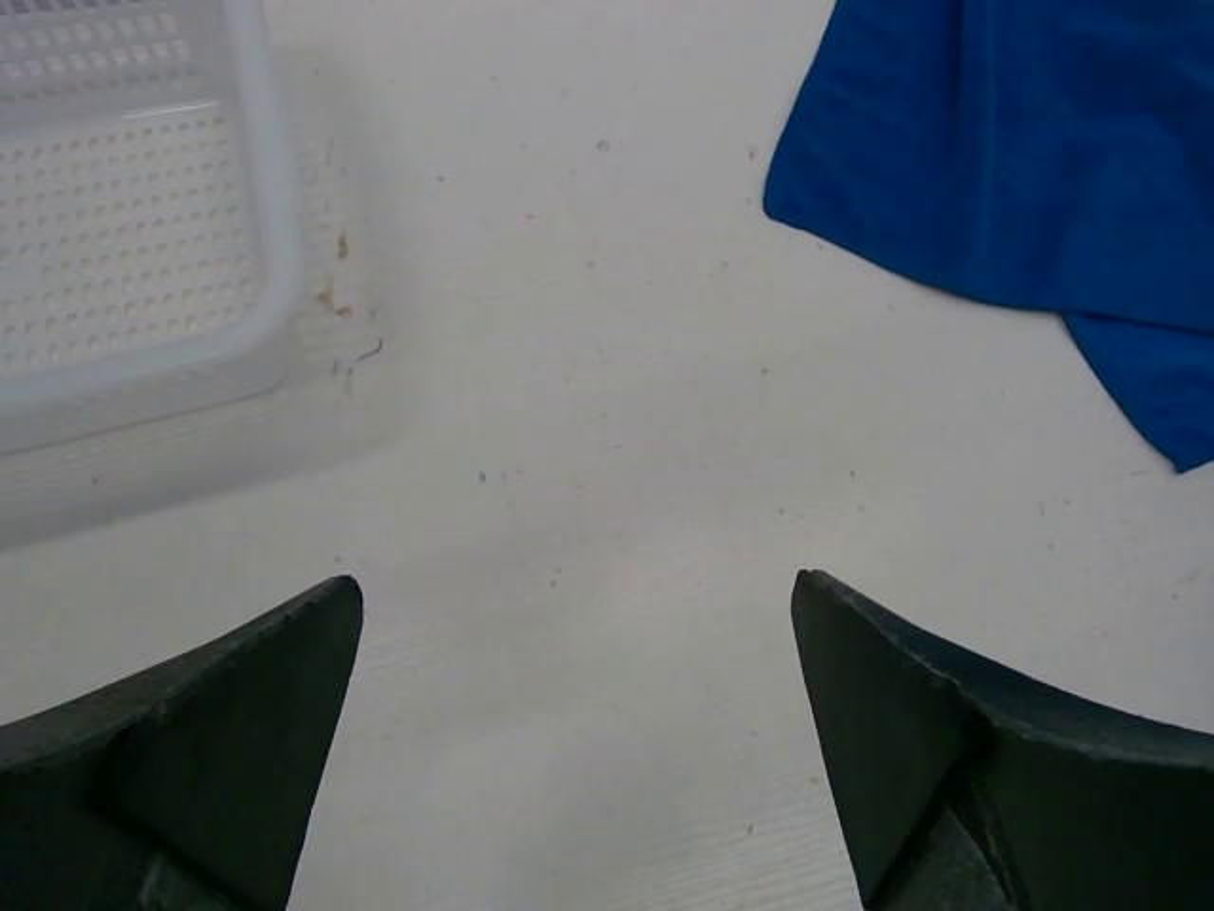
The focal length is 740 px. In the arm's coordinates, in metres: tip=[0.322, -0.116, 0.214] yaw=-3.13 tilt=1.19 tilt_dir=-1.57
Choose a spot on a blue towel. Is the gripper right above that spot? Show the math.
Blue towel: pixel (1010, 152)
Spot straight below the gripper: (574, 668)
Gap right in the image ≈ 0.254 m
Gap up in the image ≈ 0.300 m
Image right, in the arm's axes = (cos(yaw), sin(yaw)) = (cos(-3.13), sin(-3.13)) = (-1.000, -0.012)
Image up, in the arm's axes = (-sin(yaw), cos(yaw)) = (0.012, -1.000)
Move = gap right × image right + gap up × image up = 0.254 × (-1.000, -0.012) + 0.300 × (0.012, -1.000) = (-0.250, -0.303) m
Target = tip + move = (0.322, -0.116) + (-0.250, -0.303) = (0.072, -0.419) m
Distance to move = √((-0.250)² + (-0.303)²) = 0.393 m
Lined up (within 0.02 m)? 0.393 ≥ 0.02, so no
